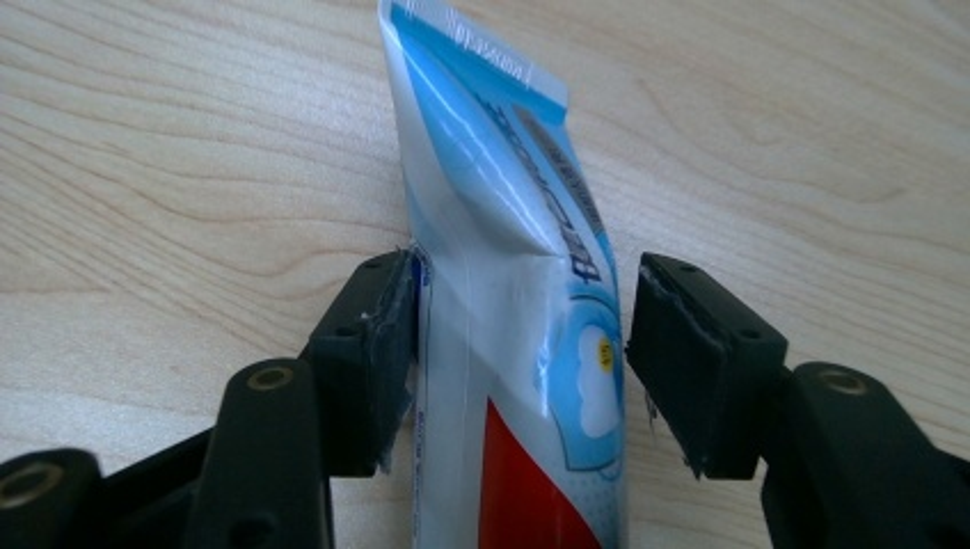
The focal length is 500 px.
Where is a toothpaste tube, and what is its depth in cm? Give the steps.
Location: (520, 374)
Endpoints: (422, 278), (614, 265)
Span in the image = sqrt((614 - 422)^2 + (278 - 265)^2) = 192 px
True span ≈ 3.1 cm
Distance = focal length * true span / span in the image = 500 * 3.1 / 192 = 8.1 cm
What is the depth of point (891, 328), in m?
0.12
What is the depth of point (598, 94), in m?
0.13
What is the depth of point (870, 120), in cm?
13.3
